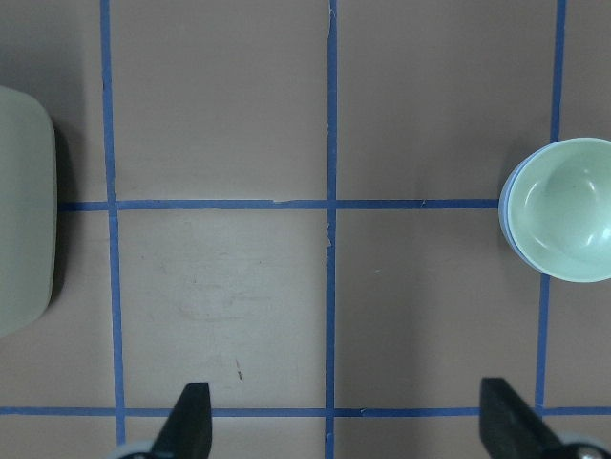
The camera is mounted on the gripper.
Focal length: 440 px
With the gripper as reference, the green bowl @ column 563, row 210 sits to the right.
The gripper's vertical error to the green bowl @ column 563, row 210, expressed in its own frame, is 0.043 metres up.
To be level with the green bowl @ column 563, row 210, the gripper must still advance 0.326 metres.
